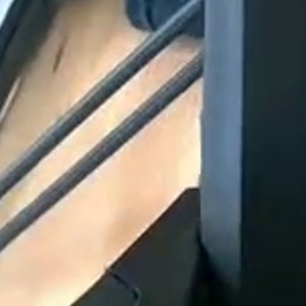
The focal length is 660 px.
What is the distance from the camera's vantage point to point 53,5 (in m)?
0.411

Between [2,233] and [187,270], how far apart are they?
12.26 inches

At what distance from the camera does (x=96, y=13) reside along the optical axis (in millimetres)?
411

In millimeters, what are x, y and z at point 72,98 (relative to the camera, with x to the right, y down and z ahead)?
(-49, -34, 404)

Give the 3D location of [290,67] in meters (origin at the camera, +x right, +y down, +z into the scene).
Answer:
(0.015, -0.009, 0.070)

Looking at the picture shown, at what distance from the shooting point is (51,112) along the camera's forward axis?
40.7 centimetres

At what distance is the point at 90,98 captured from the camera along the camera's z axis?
0.343 metres

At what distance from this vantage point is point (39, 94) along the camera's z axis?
16.30 inches

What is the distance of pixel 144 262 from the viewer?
3.12 inches

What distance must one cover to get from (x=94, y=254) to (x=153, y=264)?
301 mm

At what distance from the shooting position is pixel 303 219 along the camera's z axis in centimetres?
7.3

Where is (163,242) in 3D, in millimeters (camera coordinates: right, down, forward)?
(1, 11, 85)

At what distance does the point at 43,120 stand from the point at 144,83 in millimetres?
69

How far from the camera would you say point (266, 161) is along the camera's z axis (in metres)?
0.071

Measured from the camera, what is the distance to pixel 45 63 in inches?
16.42
